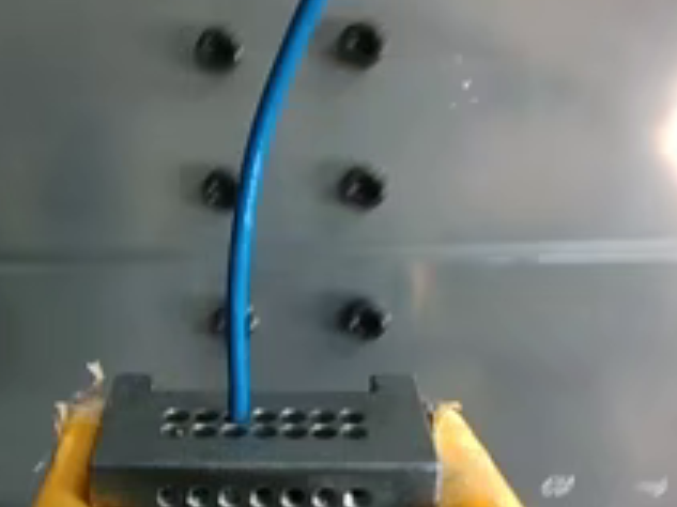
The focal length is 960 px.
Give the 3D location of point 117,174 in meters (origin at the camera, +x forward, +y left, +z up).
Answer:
(0.215, 0.050, 0.018)

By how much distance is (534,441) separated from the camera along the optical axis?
224 millimetres

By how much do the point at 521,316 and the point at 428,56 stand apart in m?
0.060

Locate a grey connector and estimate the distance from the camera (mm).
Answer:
(264, 444), 113 mm

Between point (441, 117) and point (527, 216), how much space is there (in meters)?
0.029

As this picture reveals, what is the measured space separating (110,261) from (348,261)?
0.054 metres

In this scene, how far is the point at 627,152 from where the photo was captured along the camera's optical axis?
0.214m

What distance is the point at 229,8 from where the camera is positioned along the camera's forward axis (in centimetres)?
20.9

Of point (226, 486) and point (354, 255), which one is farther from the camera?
point (354, 255)

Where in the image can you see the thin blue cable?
[248, 203]

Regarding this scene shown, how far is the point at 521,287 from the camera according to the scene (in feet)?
0.716

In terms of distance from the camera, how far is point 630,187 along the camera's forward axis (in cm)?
21.5

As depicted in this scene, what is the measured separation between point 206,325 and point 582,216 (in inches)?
3.39

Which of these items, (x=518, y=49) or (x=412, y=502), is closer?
(x=412, y=502)

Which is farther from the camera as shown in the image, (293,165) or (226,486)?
(293,165)

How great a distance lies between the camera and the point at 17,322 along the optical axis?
220mm

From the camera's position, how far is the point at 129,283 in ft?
0.718

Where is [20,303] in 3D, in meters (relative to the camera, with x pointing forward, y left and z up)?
(0.220, 0.074, -0.011)

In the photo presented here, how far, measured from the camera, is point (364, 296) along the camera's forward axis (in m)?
0.219
